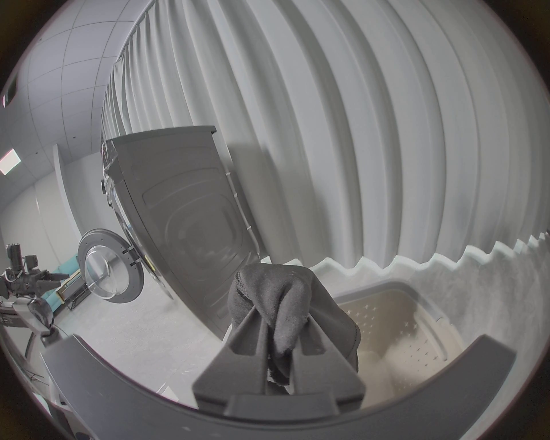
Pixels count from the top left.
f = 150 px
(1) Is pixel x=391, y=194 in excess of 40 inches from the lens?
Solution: nope
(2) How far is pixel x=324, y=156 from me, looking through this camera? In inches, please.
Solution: 22 inches
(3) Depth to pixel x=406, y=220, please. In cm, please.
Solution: 54 centimetres
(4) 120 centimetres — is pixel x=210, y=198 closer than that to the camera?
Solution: yep
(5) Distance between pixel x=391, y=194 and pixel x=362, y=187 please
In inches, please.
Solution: 5 inches
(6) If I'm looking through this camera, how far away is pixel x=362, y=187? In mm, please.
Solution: 573 millimetres
